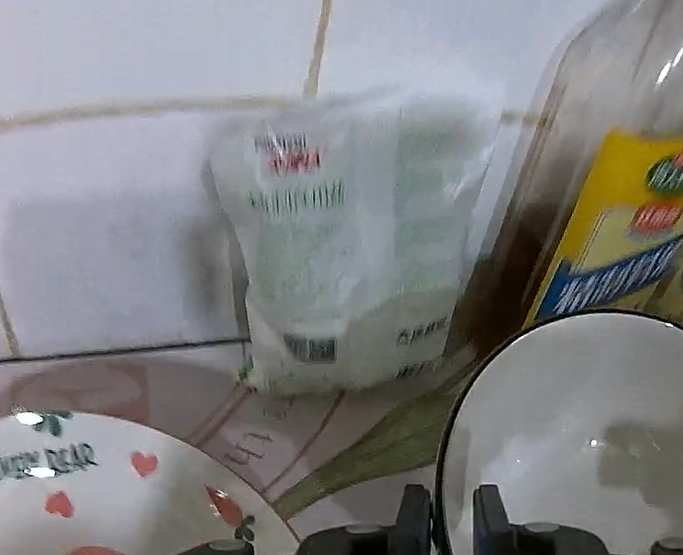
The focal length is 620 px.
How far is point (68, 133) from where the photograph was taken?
238mm

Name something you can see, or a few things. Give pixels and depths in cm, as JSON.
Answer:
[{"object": "cooking wine bottle", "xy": [615, 190], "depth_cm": 23.6}, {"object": "salt bag", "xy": [349, 265], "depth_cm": 26.1}]

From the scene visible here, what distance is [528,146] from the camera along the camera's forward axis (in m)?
0.287

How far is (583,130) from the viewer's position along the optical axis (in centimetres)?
24.5

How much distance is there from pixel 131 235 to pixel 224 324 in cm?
7.5

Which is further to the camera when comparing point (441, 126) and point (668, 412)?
point (441, 126)

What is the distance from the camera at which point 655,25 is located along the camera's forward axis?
0.706 feet

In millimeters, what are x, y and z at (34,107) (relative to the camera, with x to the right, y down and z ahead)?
(-126, -71, 225)

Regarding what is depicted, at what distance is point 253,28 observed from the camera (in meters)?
0.228

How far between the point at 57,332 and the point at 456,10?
24.5 centimetres

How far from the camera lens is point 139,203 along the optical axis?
0.270 metres

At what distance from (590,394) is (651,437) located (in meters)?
0.026

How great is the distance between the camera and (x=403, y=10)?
9.20 inches

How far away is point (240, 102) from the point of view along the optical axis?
0.249 m

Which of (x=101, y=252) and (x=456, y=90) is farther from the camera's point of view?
(x=101, y=252)

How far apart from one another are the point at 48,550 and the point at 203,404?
11.0cm

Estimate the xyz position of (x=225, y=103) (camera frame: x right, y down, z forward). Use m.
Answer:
(-0.049, -0.072, 0.247)

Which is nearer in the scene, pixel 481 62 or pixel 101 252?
pixel 481 62
